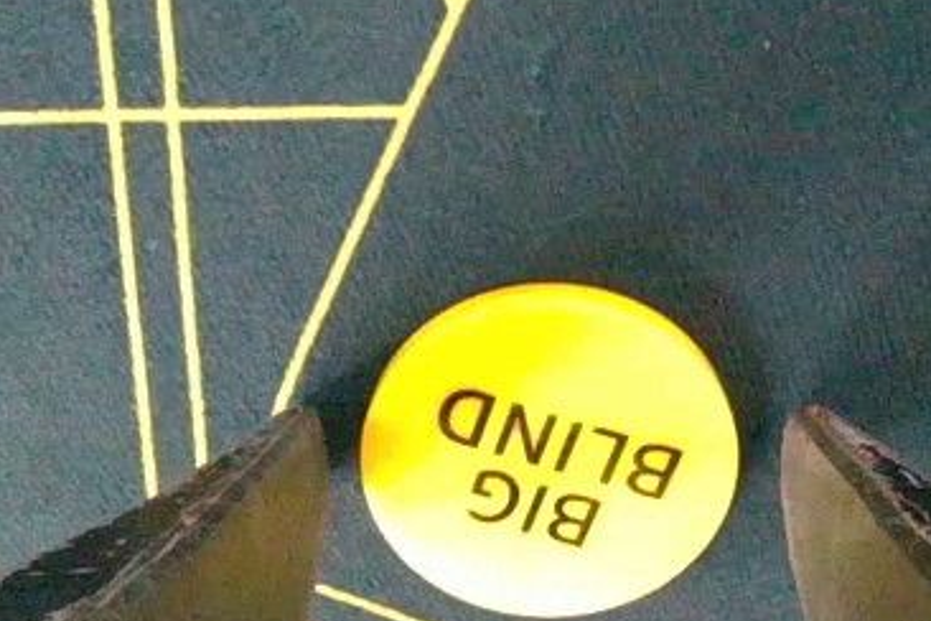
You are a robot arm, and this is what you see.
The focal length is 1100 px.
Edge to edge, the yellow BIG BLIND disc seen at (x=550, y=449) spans 5.0 cm.
